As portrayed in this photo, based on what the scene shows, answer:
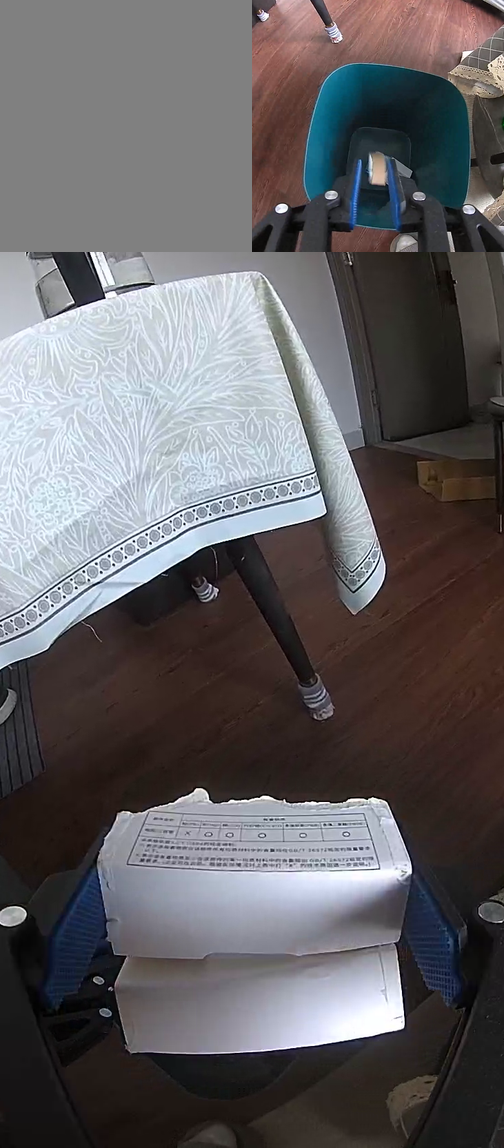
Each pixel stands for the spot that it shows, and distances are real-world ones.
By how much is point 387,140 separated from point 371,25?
502mm

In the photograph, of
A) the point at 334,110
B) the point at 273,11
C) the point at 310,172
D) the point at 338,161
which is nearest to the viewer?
the point at 310,172

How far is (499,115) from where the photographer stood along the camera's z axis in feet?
1.31

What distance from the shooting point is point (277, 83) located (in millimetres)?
528

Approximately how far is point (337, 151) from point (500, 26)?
4.064 feet

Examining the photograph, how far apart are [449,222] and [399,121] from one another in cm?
37.5

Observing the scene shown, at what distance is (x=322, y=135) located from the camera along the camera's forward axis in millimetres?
247

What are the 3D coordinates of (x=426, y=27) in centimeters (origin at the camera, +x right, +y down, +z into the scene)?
(22.4, -45.1, 64.6)

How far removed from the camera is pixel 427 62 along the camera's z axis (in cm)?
58.7

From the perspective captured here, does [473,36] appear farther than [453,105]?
Yes

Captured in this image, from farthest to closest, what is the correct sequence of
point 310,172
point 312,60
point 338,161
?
1. point 312,60
2. point 338,161
3. point 310,172

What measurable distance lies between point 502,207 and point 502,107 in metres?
0.30

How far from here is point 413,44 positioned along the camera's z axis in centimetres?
60.8

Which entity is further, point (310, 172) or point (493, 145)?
point (493, 145)

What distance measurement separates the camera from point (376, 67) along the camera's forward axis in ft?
0.79

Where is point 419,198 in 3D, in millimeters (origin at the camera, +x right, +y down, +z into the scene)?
(22, 38, 79)

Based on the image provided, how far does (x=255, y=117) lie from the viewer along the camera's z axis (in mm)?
487

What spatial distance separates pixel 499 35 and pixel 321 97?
0.42 m

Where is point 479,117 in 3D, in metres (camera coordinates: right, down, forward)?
(0.277, -0.021, 0.395)

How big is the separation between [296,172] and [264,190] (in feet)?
0.47

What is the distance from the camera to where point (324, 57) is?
566 millimetres

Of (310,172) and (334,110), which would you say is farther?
(334,110)

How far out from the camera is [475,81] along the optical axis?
420 millimetres
